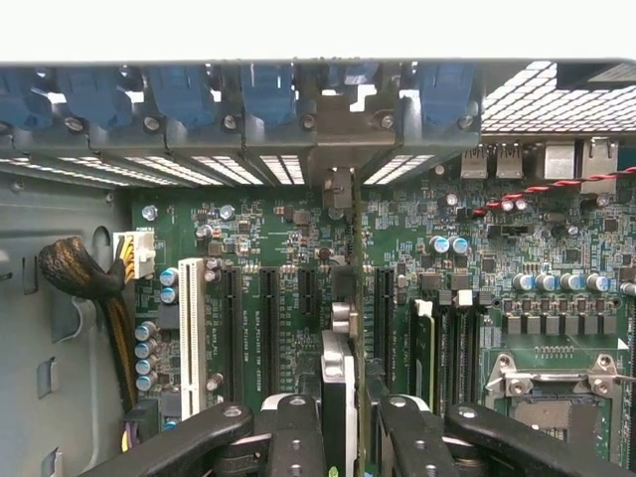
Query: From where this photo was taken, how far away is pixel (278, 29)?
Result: approximately 2.4 inches
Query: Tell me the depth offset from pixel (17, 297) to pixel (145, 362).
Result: approximately 2.6 inches
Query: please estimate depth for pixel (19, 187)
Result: approximately 5.5 inches
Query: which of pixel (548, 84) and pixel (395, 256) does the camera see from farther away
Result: pixel (395, 256)
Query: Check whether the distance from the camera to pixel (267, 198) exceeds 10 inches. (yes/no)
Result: no
